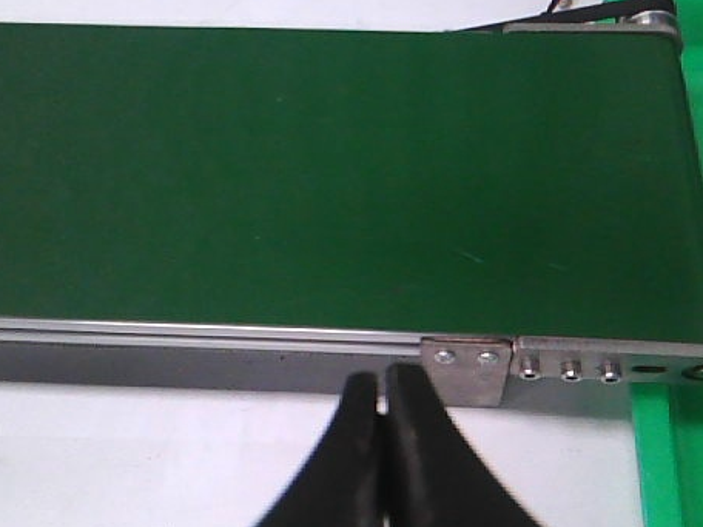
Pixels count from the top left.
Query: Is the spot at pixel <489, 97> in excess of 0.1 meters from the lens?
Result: yes
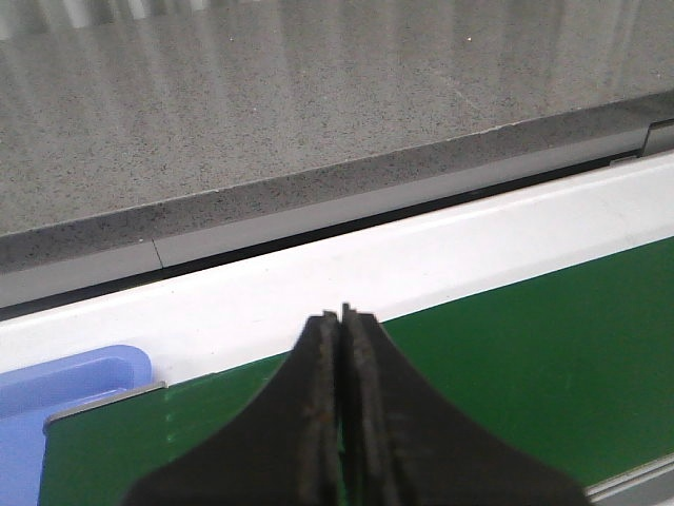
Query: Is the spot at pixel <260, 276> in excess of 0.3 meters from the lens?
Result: yes
